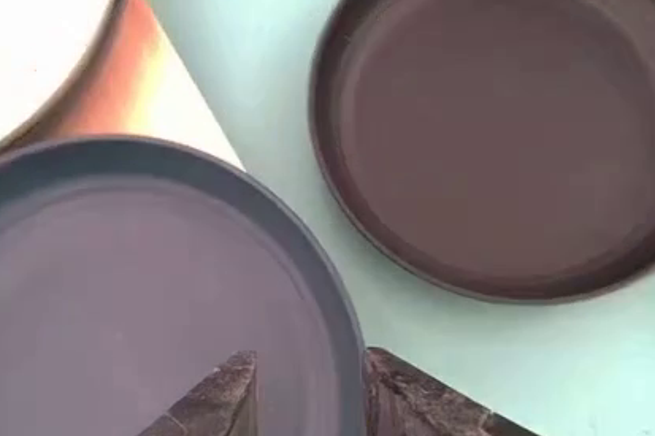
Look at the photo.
### From the tips of the fingers, how far is it to the dark plate at (527,119), in inches?
8.4 in

